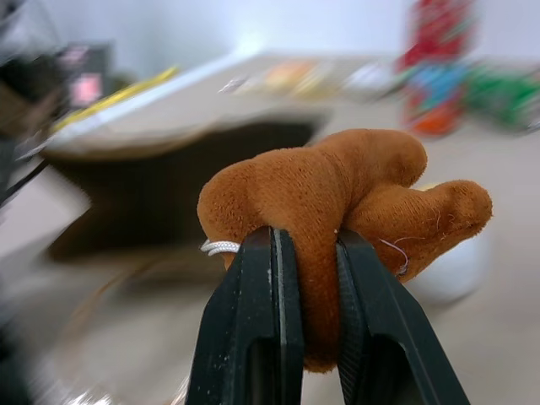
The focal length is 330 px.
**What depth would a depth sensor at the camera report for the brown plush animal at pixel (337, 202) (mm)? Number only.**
91

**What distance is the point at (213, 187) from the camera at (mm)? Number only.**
99

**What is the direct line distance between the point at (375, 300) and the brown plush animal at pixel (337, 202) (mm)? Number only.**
33

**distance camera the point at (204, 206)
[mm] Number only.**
100

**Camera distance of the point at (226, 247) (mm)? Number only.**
95

